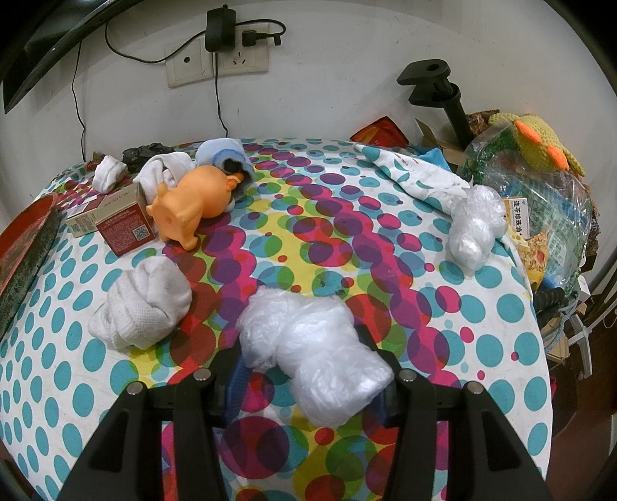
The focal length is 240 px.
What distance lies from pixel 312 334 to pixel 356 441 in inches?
2.47

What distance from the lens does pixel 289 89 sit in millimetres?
283

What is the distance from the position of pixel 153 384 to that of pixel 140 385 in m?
0.054

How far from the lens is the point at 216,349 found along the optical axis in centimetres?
12.0

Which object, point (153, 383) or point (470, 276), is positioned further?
point (470, 276)

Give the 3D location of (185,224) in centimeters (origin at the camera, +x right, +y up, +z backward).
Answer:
(-8.4, 3.0, -15.1)

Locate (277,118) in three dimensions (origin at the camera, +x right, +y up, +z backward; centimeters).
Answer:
(-4.2, 23.3, -31.9)

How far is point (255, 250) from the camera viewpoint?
0.562 ft

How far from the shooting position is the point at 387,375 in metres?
0.069

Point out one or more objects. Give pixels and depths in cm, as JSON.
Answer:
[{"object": "rolled white sock", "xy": [143, 305], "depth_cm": 10.2}, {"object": "counter", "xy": [347, 239], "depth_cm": 18.1}, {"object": "white plastic bag", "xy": [312, 358], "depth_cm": 7.7}]

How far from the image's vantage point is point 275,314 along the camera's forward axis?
0.094 metres

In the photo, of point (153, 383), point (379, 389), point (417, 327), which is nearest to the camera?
point (379, 389)

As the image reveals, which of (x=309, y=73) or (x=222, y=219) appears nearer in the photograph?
(x=222, y=219)

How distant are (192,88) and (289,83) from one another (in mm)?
158

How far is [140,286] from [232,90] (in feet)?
1.088

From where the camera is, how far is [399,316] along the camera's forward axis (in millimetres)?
136

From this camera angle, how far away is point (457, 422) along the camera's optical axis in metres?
0.054

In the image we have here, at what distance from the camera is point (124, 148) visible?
33.2 centimetres
